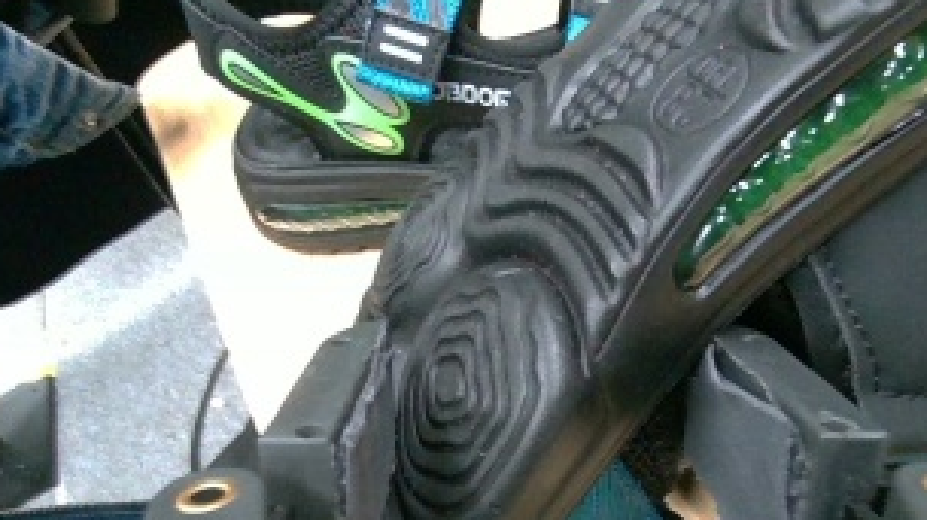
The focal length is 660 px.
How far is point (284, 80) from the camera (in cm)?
17.1
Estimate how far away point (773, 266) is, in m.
0.091
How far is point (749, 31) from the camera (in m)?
0.085
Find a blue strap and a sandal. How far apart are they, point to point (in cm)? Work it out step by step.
Blue strap: at (433, 7), depth ~ 14.8 cm
Sandal: at (770, 83), depth ~ 8.4 cm
Gap in the image plane ~ 6.3 cm
Depth gap = 14.8 - 8.4 = 6.4 cm
Distance = sqrt(gap in the image plane**2 + depth gap**2) = sqrt(6.3**2 + 6.4**2) = 9.0 cm
